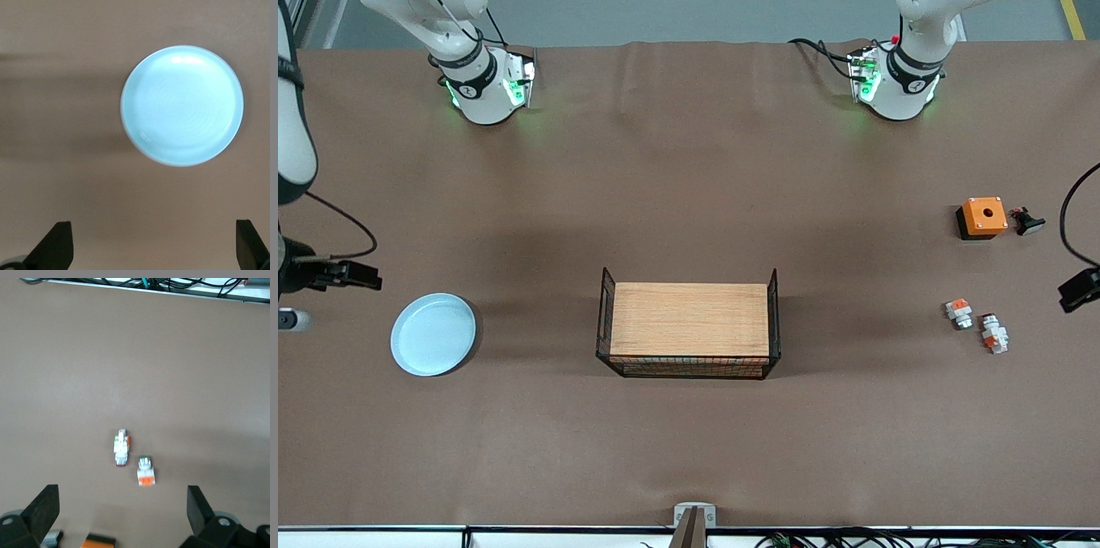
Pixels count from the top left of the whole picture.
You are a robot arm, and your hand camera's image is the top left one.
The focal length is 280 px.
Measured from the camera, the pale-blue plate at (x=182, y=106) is 43.3cm away.
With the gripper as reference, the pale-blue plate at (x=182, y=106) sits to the right.
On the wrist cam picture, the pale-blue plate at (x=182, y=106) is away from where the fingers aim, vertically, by 5.7cm up.
